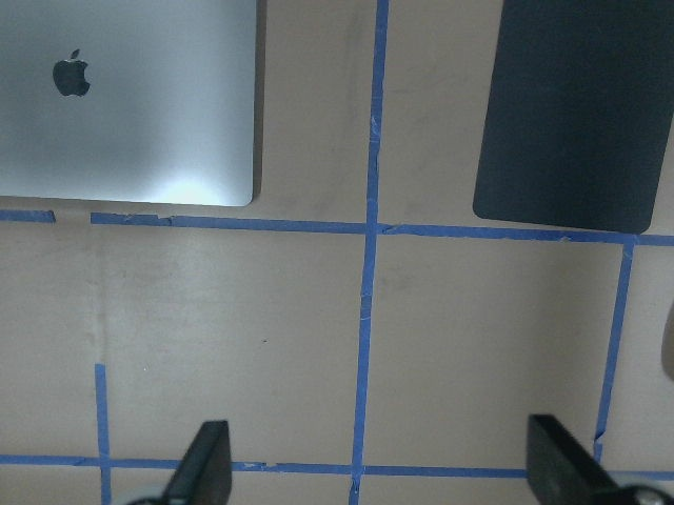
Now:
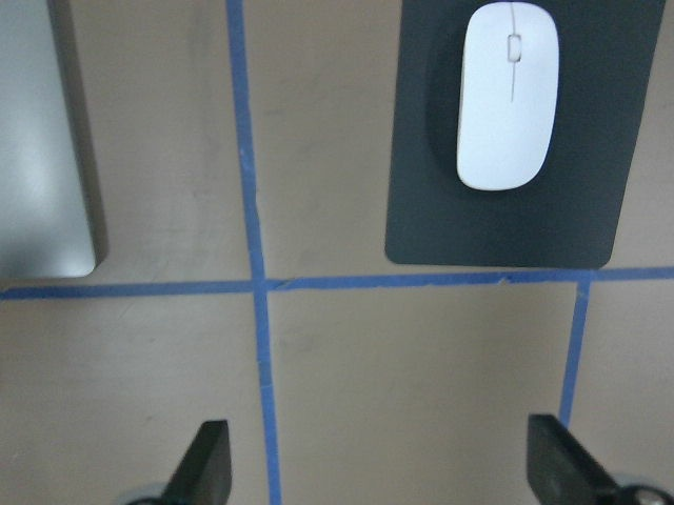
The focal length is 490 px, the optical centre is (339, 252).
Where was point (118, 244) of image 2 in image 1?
[267, 186]
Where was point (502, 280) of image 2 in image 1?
[564, 238]
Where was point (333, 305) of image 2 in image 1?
[428, 250]
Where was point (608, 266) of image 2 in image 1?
[648, 232]
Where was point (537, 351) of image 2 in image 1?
[590, 303]
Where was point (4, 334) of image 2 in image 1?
[161, 255]
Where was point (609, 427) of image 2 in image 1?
[648, 379]
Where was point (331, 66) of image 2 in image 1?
[445, 60]
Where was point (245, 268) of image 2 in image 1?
[362, 213]
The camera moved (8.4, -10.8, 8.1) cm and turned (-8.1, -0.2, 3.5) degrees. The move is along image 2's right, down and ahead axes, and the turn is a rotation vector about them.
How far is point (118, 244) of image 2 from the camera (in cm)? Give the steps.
In image 1: (267, 186)
Lens distortion: small
With the camera's turn undone = (267, 186) rotated by (8.1, 0.2, -3.5) degrees = (261, 118)
Shift in x = 261 - 118 = 143 px
Pixels from centre = 261 - 339 = -78 px
Depth = (focal length × move right - pixels from centre × move ahead) / shift = (490 × 8.4 - (-78) × 8.1) / 143 = (4116 - (-631.8)) / 143 = 4747.8 / 143 = 33.2 cm
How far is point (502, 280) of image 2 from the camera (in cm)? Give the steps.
In image 1: (564, 238)
Lens distortion: small
With the camera's turn undone = (564, 238) rotated by (8.1, 0.2, -3.5) degrees = (566, 154)
Shift in y = 154 - 280 = -126 px
Pixels from centre = 154 - 252 = -98 px
Depth = (focal length × move down - pixels from centre × move ahead) / shift = (490 × (-10.8) - (-98) × 8.1) / (-126) = (-5292 - (-793.8)) / (-126) = -4498.2 / (-126) = 35.7 cm
